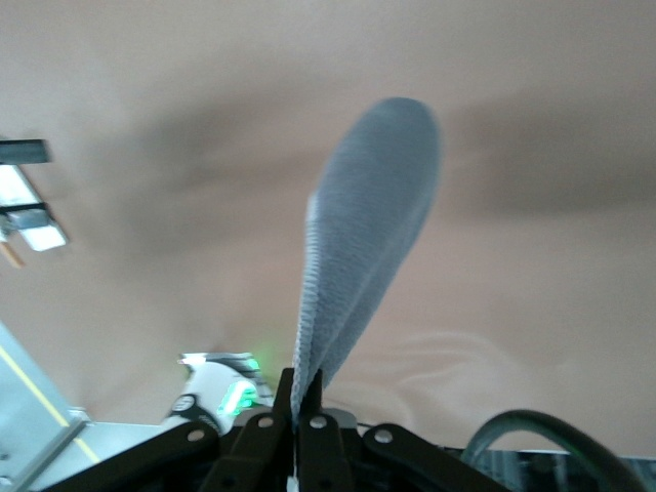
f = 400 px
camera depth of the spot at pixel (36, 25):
62.4 centimeters.
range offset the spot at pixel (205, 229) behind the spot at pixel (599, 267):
17.5 centimeters.
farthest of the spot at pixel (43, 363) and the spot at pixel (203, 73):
The spot at pixel (43, 363).
